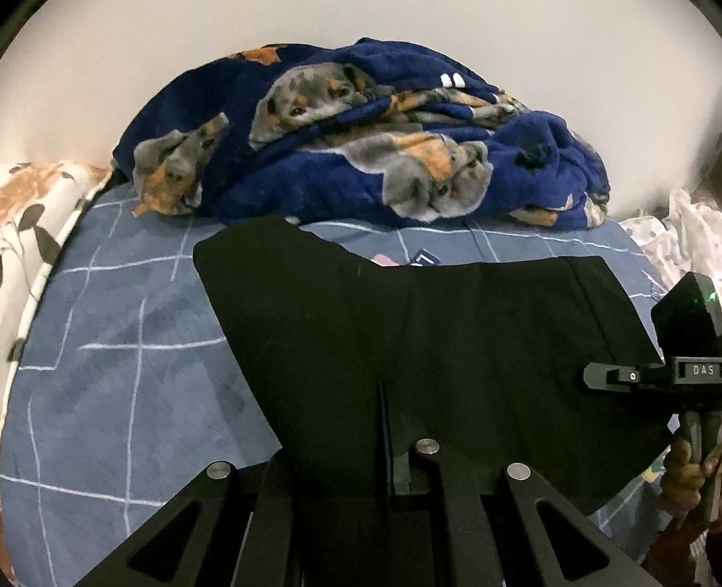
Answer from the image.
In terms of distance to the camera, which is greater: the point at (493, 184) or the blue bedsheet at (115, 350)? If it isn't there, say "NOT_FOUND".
The point at (493, 184)
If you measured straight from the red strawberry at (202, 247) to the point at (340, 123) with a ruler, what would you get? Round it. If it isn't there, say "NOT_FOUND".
NOT_FOUND
